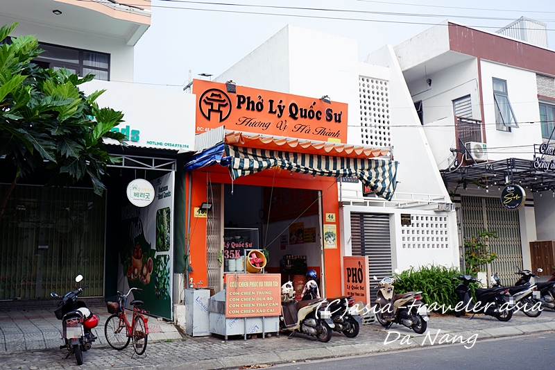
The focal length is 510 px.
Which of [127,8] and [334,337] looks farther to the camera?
[127,8]

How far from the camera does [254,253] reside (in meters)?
11.0

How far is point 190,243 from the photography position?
420 inches

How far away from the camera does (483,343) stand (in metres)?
9.67

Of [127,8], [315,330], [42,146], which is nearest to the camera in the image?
[42,146]

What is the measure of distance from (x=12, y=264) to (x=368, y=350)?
8861 mm

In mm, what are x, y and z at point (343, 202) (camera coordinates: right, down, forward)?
(1721, 451, 13273)

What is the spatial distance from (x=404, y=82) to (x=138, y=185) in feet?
34.9

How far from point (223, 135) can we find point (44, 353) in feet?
15.5

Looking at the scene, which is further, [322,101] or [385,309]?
[322,101]

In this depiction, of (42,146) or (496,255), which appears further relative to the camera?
(496,255)

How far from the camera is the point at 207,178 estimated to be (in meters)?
11.1

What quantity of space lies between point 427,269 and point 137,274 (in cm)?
733

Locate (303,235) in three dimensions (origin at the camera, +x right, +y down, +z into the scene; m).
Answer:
(0.70, 1.36, 13.68)

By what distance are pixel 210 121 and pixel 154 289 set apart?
3.91 metres

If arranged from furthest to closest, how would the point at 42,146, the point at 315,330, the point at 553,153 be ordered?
the point at 553,153, the point at 315,330, the point at 42,146

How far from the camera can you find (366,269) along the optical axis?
466 inches

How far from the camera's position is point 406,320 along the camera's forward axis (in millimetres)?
10391

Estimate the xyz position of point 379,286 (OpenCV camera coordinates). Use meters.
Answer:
(2.51, 2.50, 12.60)

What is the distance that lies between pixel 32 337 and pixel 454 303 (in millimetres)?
9765

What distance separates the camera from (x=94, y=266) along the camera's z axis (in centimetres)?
1349

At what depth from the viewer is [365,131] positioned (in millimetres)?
16766

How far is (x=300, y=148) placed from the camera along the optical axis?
10.4 meters
